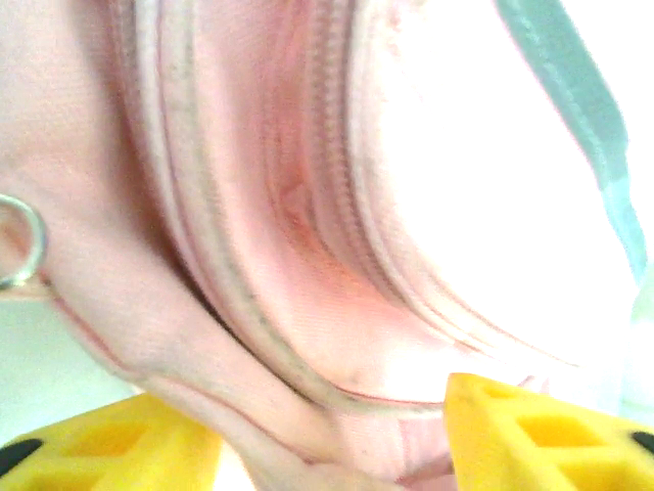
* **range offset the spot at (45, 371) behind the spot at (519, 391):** 2.2 centimetres
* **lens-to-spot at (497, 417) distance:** 6.9 centimetres
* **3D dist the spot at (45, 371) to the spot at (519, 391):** 11.3 centimetres
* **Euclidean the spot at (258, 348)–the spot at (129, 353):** 2.7 centimetres
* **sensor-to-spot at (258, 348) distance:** 8.8 centimetres
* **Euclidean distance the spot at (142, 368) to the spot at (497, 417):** 6.3 centimetres
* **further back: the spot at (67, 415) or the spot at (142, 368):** the spot at (67, 415)
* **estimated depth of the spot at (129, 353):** 7.0 centimetres
